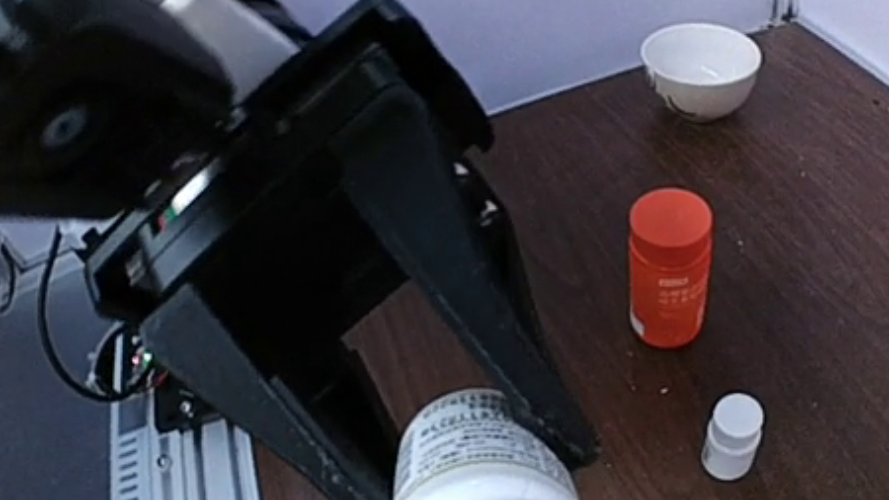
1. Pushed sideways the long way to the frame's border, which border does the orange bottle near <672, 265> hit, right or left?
left
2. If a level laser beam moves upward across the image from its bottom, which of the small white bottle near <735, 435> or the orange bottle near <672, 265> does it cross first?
the small white bottle
